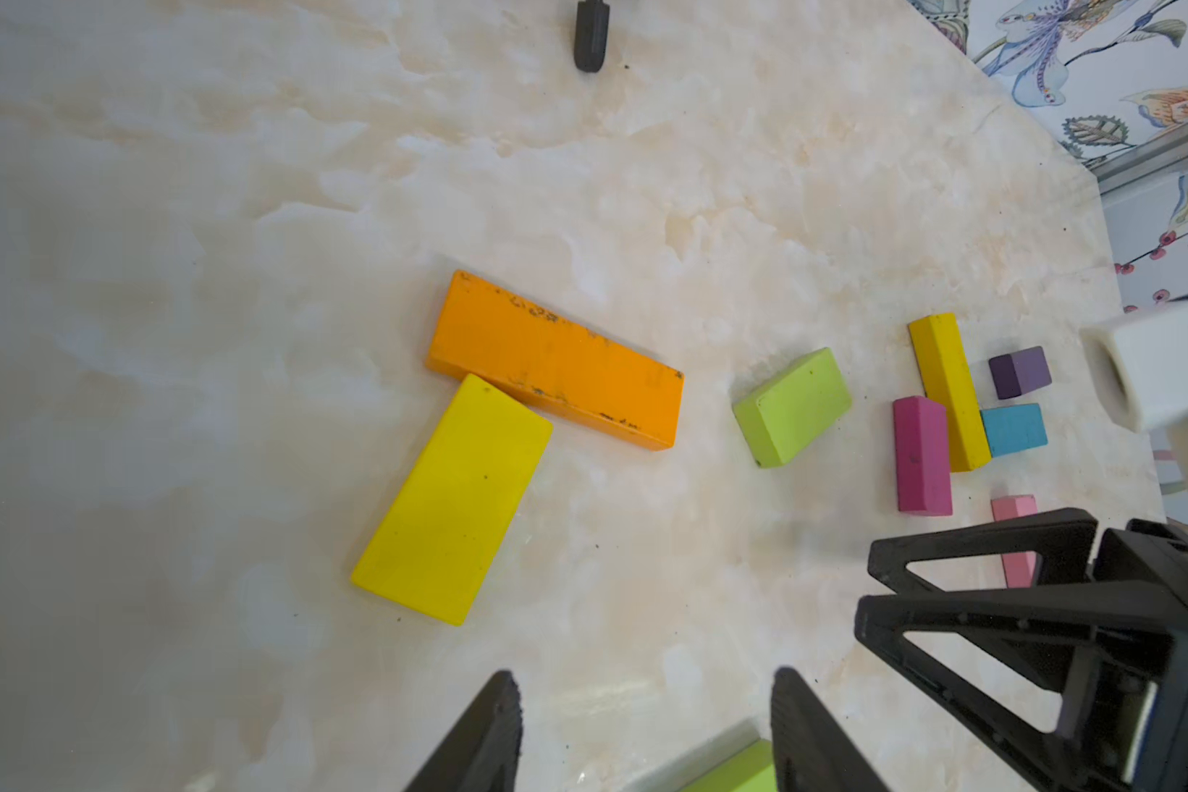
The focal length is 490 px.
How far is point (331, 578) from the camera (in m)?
0.13
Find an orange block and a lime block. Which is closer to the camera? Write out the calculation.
Orange block: pixel (555, 361), depth ≈ 15.8 cm
Lime block: pixel (791, 406), depth ≈ 21.4 cm
Compare the depths: 15.8 < 21.4
Answer: orange block
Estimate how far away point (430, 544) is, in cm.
13.0
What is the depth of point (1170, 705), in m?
0.11
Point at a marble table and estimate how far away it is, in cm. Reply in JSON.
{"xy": [187, 226], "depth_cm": 12.5}
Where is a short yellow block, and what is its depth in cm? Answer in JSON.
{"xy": [452, 499], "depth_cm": 13.4}
